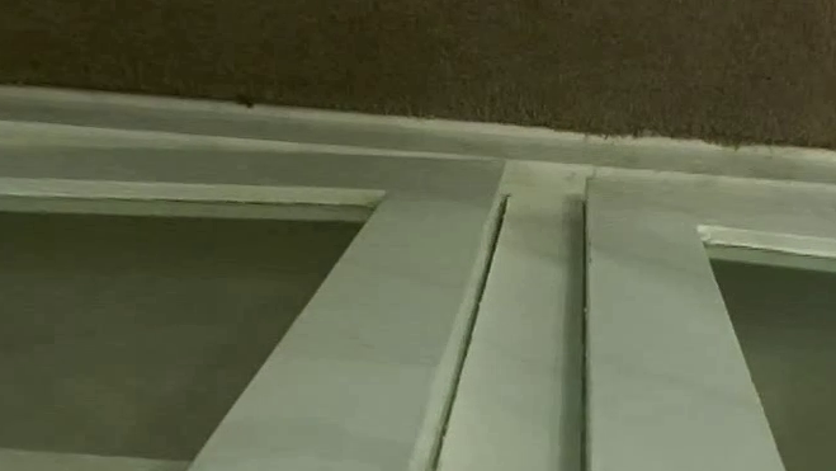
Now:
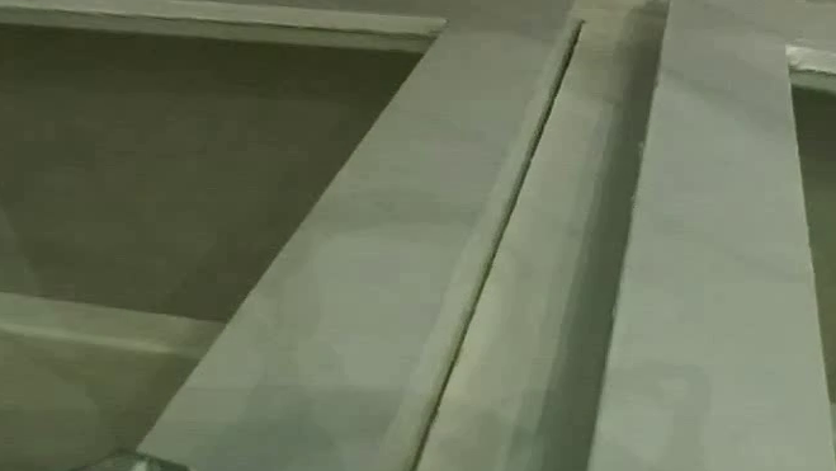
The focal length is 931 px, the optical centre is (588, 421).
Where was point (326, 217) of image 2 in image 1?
[296, 347]
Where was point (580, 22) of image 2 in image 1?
[506, 196]
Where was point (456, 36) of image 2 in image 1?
[397, 204]
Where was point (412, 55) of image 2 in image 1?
[353, 223]
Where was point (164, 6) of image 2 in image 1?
[108, 189]
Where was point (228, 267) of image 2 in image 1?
[154, 446]
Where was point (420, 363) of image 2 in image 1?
[407, 466]
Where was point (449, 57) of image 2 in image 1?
[394, 220]
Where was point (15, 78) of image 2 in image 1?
out of view
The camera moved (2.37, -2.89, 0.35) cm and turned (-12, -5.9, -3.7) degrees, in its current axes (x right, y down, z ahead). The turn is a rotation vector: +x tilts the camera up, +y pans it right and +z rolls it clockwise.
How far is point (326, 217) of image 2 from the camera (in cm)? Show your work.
Match in image 1: (296, 347)
Lens distortion: small
With the camera's turn undone = (296, 347) rotated by (12, 5.9, 3.7) degrees = (401, 133)
Parallax in y = 133 − 217 = -84 px
Pixels from centre = 133 − 421 = -288 px
Depth = (focal length × move down − pixels from centre × move ahead) ÷ parallax = (931 × (-2.89) − (-288) × 0.35) ÷ (-84) = (-2690.59 − (-100.8)) ÷ (-84) = -2589.79 ÷ (-84) = 30.8 cm
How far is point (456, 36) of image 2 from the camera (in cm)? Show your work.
Match in image 1: (397, 204)
Lens distortion: small
With the camera's turn undone = (397, 204) rotated by (12, 5.9, 3.7) degrees = (507, -20)
Parallax in y = -20 − 36 = -56 px
Pixels from centre = -20 − 421 = -441 px
Depth = (focal length × move down − pixels from centre × move ahead) ÷ parallax = (931 × (-2.89) − (-441) × 0.35) ÷ (-56) = (-2690.59 − (-154.35)) ÷ (-56) = -2536.24 ÷ (-56) = 45.3 cm
